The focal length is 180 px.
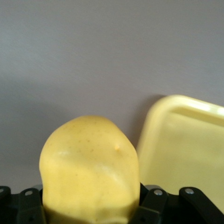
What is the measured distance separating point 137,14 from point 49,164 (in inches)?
8.22

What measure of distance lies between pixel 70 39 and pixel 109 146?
0.176 meters

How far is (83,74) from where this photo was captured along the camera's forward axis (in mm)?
240

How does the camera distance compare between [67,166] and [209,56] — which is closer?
[67,166]

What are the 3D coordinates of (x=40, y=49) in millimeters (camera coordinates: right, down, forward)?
(-94, -83, 239)

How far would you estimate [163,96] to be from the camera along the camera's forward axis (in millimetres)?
238

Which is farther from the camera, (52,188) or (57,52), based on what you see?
(57,52)

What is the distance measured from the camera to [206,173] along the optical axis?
0.251 meters

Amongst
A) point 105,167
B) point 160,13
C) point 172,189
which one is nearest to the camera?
point 105,167

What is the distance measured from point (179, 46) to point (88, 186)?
0.206 metres

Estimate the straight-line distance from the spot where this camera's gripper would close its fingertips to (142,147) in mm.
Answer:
94

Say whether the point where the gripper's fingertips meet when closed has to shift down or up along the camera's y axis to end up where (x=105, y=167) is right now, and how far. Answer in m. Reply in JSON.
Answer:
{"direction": "up", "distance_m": 0.032}

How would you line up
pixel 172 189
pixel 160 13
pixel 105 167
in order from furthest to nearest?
1. pixel 172 189
2. pixel 160 13
3. pixel 105 167

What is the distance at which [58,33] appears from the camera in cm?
23.6

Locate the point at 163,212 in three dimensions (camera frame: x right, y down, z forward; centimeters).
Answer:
(2.8, 5.4, 9.6)

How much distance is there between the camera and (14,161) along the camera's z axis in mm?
256

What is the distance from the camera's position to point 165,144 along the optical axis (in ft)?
0.798

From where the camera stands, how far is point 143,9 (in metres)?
0.228

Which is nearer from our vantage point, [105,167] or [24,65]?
[105,167]

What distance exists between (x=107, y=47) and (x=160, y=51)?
68 mm

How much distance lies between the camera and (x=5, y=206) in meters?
0.100

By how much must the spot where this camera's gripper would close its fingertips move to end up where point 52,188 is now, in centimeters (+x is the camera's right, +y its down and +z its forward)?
(-2.5, -1.8, -5.6)

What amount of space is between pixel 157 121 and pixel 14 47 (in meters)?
0.214

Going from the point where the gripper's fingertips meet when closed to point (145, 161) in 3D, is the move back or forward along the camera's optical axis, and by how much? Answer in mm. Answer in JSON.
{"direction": "forward", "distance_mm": 81}

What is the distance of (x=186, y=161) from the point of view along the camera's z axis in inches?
9.73

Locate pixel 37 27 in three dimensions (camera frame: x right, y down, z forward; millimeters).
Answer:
(-98, -110, 236)
